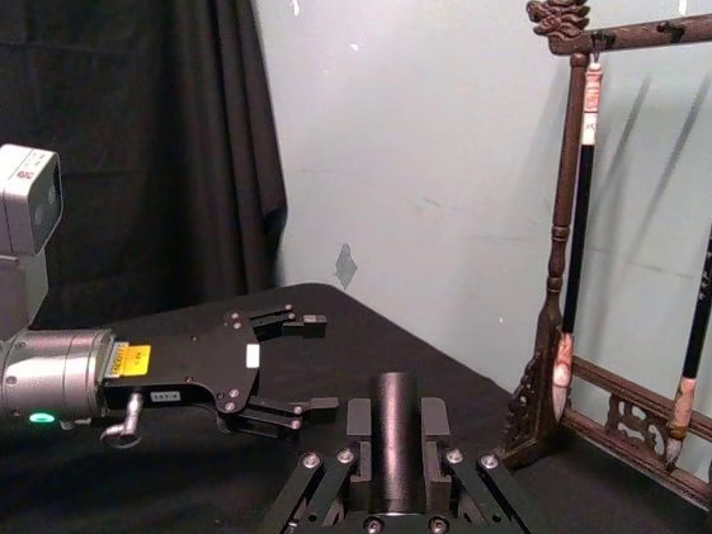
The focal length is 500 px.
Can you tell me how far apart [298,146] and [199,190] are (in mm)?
217

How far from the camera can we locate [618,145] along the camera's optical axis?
1.236 ft

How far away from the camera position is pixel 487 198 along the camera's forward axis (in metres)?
0.515

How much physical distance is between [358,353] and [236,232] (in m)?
0.447

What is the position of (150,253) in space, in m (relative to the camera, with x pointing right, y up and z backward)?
(-0.385, 0.027, -0.946)

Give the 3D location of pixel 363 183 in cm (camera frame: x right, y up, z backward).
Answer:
(1.1, 12.1, -71.9)

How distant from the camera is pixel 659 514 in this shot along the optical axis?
36.7 cm

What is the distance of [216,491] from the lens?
40.2cm

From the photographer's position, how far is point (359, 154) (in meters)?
0.711

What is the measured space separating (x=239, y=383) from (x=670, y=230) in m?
0.322

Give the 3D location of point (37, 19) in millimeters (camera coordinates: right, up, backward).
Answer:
(-492, 383, -774)

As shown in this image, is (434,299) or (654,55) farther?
(434,299)

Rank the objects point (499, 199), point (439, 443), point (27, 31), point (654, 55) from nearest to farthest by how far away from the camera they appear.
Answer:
point (439, 443), point (654, 55), point (499, 199), point (27, 31)

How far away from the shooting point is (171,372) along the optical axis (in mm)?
319

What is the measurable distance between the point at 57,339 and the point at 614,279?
1.337ft

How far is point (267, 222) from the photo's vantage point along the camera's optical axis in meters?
1.033

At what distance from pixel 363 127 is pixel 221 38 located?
377mm

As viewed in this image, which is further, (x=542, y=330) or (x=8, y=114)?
(x=8, y=114)

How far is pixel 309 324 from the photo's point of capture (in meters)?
0.372

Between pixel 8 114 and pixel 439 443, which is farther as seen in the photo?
pixel 8 114

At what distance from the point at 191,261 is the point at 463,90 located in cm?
67.1

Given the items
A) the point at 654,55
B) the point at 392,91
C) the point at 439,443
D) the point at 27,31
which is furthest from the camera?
the point at 27,31

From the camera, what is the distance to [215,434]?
47.0cm
